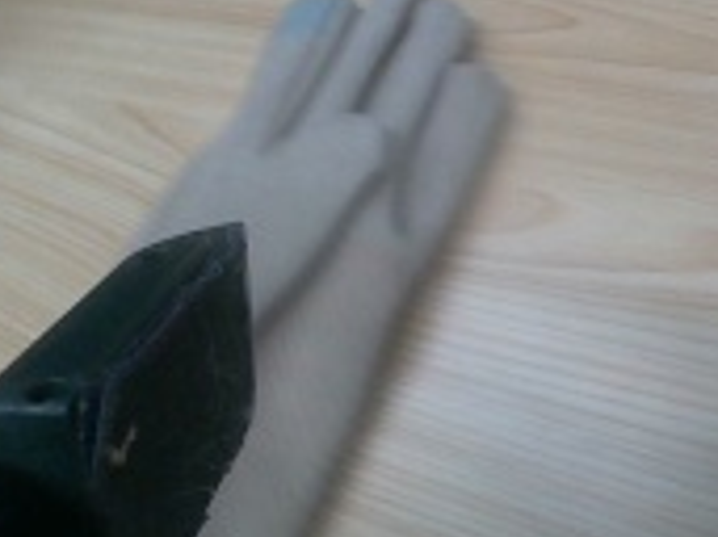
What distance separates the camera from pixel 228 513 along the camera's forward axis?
196mm

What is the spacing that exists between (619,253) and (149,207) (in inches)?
5.03

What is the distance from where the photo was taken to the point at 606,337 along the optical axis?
0.192 metres

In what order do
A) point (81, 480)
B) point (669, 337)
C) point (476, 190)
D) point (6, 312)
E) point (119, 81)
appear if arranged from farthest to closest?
point (119, 81) > point (6, 312) > point (476, 190) > point (669, 337) > point (81, 480)

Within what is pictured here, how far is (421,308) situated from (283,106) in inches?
2.57

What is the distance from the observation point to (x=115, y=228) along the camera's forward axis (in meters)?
0.257

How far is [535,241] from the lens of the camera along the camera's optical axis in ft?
0.695

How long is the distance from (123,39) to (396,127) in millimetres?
122

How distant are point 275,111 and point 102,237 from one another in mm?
59

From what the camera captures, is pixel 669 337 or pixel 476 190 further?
pixel 476 190

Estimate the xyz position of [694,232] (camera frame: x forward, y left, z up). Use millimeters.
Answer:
(199, -76, 8)

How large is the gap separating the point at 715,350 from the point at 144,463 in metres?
0.140

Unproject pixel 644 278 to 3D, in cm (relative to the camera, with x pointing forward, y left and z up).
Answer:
(19.7, -6.4, -0.2)

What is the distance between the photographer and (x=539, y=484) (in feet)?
0.589

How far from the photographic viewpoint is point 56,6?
327mm

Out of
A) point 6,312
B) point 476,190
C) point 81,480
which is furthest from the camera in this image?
point 6,312

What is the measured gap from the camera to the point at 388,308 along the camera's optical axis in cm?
20.5

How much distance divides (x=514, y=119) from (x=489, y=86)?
0.011 m

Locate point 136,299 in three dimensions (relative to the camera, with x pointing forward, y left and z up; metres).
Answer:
(0.084, 0.019, -0.003)

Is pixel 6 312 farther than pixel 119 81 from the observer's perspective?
No

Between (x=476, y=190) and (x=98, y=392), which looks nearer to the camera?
(x=98, y=392)

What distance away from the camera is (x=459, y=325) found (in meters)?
0.206

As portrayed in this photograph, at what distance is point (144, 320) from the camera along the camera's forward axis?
80mm
